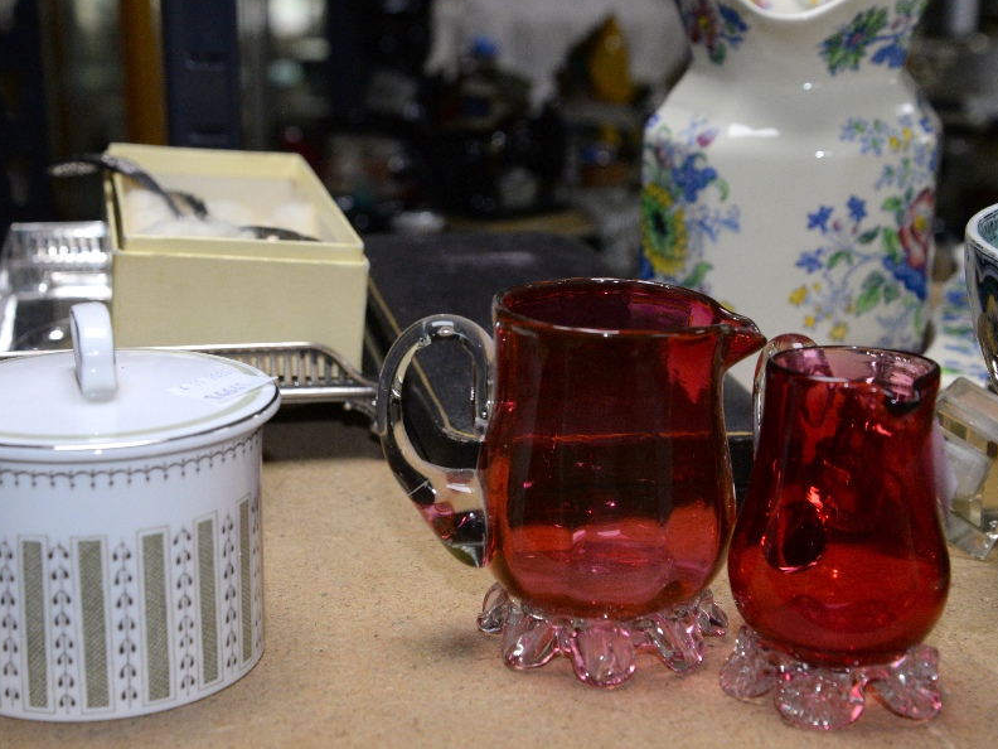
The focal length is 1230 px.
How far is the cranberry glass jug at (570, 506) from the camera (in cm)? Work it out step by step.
Opposite edges: (595, 278), (595, 686)
Actual size ≈ 13.8 cm
Size in pixels = 686 − 278 = 408 px
Distance = focal length × actual size / size in pixels = 1230 × 13.8 / 408 = 41.6 cm
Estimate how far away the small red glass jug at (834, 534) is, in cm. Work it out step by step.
Opposite edges: (852, 346), (829, 728)
Actual size ≈ 12.6 cm
Size in pixels = √((852 − 829)² + (728 − 346)²) = 383 px
Distance = focal length × actual size / size in pixels = 1230 × 12.6 / 383 = 40.5 cm
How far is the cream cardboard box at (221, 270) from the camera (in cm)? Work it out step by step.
Opposite edges: (112, 258), (367, 258)
Actual size ≈ 12.9 cm
Size in pixels = 367 − 112 = 255 px
Distance = focal length × actual size / size in pixels = 1230 × 12.9 / 255 = 62.2 cm
